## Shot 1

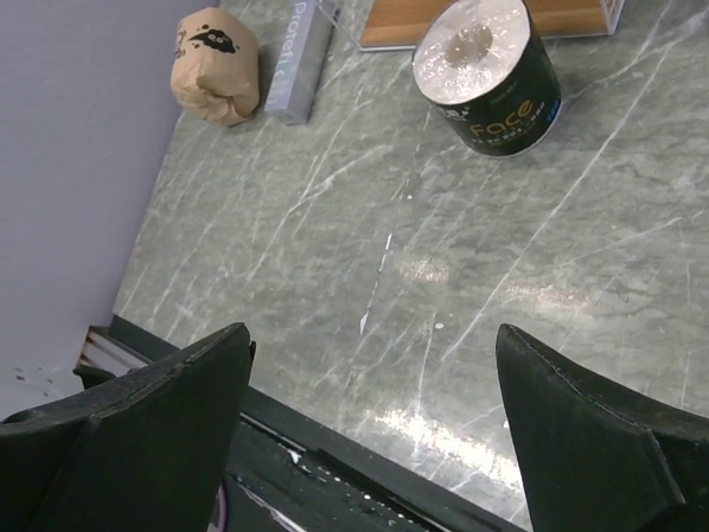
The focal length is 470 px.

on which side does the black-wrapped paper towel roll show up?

right

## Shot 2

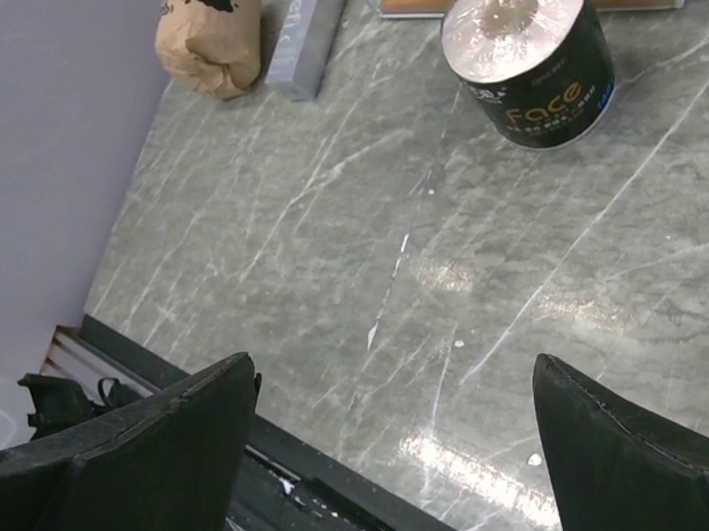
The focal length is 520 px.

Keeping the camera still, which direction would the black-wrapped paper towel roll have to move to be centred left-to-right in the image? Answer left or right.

left

